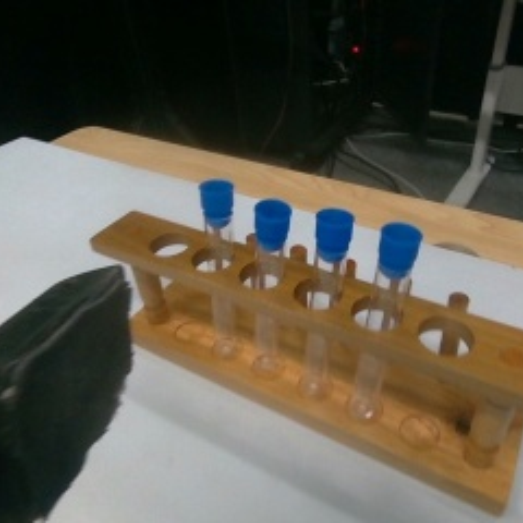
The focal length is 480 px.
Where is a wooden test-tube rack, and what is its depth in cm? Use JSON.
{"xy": [506, 369], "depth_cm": 18.2}
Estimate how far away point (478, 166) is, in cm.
166.2
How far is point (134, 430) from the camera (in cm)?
26.5
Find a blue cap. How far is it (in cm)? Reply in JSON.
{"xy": [332, 219], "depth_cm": 19.9}
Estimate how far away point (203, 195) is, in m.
0.221
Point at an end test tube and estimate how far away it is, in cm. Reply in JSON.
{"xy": [399, 236], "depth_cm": 18.5}
